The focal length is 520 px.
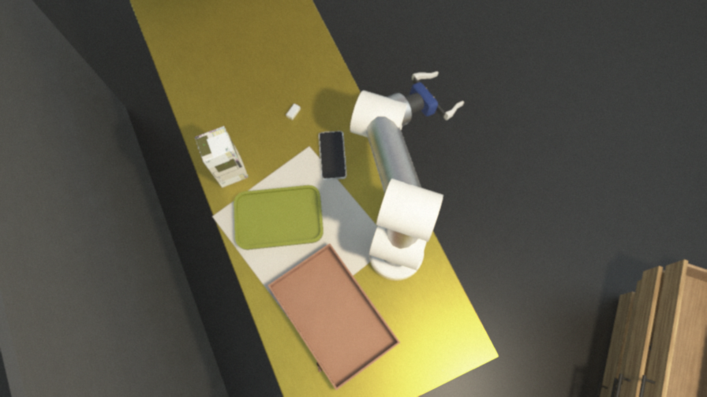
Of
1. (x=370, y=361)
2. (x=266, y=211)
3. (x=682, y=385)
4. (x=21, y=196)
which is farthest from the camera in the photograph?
(x=682, y=385)

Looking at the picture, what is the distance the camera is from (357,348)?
1.280 metres

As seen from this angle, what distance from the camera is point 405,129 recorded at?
2.343m

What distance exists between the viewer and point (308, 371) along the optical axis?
1.270 metres

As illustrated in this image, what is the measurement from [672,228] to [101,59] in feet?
8.764

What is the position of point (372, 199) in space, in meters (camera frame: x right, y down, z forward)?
(0.052, 0.003, 1.408)

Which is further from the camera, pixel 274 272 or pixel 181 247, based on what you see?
pixel 181 247

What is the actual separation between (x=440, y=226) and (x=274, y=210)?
0.995 meters

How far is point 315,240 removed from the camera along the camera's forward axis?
4.456 feet

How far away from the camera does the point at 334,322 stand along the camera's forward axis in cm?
130.1

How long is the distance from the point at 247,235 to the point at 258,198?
0.104 m

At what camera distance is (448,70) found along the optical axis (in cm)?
243.8

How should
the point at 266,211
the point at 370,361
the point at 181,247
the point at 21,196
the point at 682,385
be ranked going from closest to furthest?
the point at 21,196 → the point at 370,361 → the point at 266,211 → the point at 682,385 → the point at 181,247

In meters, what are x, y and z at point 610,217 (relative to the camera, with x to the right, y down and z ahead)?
(1.087, 0.078, 2.206)

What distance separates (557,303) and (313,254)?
1.228 meters

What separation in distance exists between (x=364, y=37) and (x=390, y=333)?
1.643 metres

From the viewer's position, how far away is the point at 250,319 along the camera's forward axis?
2083 mm

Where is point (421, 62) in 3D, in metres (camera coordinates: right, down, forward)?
(0.321, -0.641, 2.453)

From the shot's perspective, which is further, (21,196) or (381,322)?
(381,322)

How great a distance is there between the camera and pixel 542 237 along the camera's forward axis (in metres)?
2.180

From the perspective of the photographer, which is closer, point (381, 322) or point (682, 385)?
point (381, 322)

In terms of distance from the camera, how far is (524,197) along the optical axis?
223.7 cm

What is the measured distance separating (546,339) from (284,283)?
1.225 m
